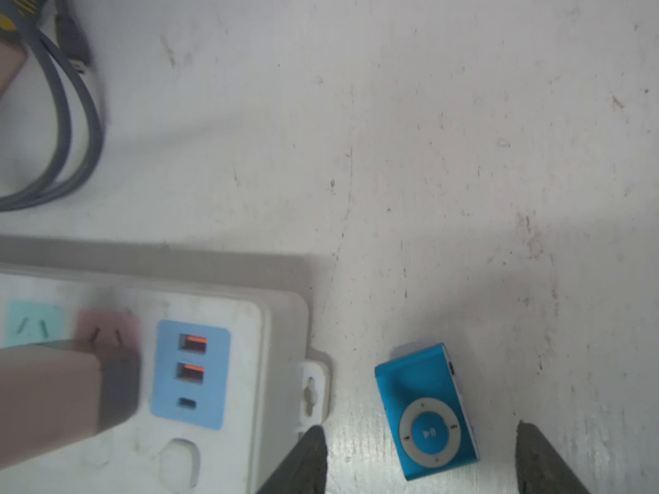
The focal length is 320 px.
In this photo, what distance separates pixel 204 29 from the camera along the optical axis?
18.8cm

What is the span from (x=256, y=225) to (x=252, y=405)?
75 mm

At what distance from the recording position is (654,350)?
0.09 metres

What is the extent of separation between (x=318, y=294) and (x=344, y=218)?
0.03m

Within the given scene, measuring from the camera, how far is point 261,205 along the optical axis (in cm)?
16.2

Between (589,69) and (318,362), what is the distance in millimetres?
155

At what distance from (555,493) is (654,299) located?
0.08 metres

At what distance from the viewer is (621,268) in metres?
0.10

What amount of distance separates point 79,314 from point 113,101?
11.5 centimetres

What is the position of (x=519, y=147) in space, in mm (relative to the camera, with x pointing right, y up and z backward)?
(75, 37, -115)

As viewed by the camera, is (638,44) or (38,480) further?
(38,480)

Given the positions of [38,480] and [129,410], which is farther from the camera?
[38,480]

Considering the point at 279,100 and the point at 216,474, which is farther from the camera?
the point at 279,100

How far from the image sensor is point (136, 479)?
0.457 feet

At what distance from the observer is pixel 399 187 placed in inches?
5.28

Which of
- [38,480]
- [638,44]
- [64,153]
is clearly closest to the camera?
[638,44]

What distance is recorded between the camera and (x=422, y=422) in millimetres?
110

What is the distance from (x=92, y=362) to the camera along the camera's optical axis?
0.13m

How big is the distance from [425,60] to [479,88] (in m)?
0.03

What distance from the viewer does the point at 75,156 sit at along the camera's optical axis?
0.22m

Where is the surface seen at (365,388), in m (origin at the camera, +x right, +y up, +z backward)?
(0.016, -0.055, -0.132)

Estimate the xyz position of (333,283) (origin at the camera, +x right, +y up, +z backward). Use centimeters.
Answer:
(0.3, -1.5, -14.3)

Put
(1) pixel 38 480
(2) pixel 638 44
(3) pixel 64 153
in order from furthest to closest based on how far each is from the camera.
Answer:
1. (3) pixel 64 153
2. (1) pixel 38 480
3. (2) pixel 638 44
